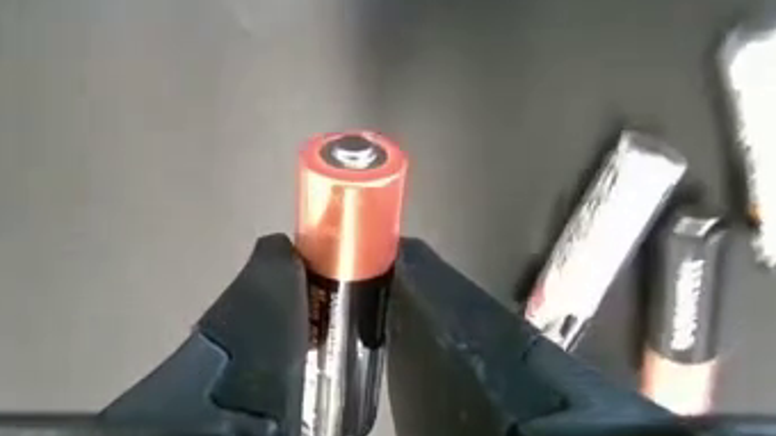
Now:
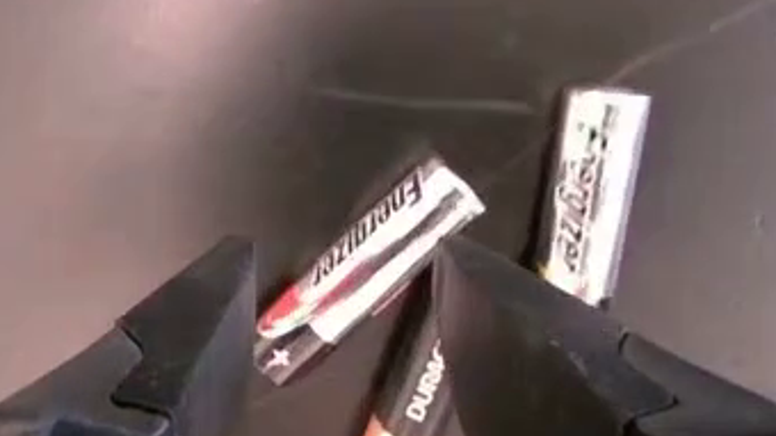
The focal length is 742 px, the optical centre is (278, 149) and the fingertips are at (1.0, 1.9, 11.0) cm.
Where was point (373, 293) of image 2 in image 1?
[611, 260]
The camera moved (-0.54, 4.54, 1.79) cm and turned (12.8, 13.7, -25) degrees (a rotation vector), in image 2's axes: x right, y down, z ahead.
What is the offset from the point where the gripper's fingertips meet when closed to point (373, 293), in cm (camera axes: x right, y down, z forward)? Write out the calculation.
Match in image 1: (611, 260)
Lens distortion: small
Without the rotation = (611, 260) rotated by (-12.8, -13.7, 25) degrees = (324, 518)
Parallax in y = 518 − 293 = 225 px
Pixels from centre = 518 − 149 = 369 px
Depth = (focal length × move down − pixels from centre × move ahead) / parallax = (742 × 4.54 − 369 × 1.79) / 225 = (3368.68 − 660.51) / 225 = 2708.17 / 225 = 12.0 cm
Right of the camera = (x − centre x) × depth / focal length = (373 − 278) × 12.0 / 742 = 1.5 cm
Down from the camera = (y − centre y) × depth / focal length = (293 − 149) × 12.0 / 742 = 2.3 cm
Offset = (right, down, depth) − fingertips = (1.5, 2.3, 12.0) − (1.0, 1.9, 11.0) = (0.5, 0.4, 1.0) cm
Would closing now pinch that exact spot? maybe
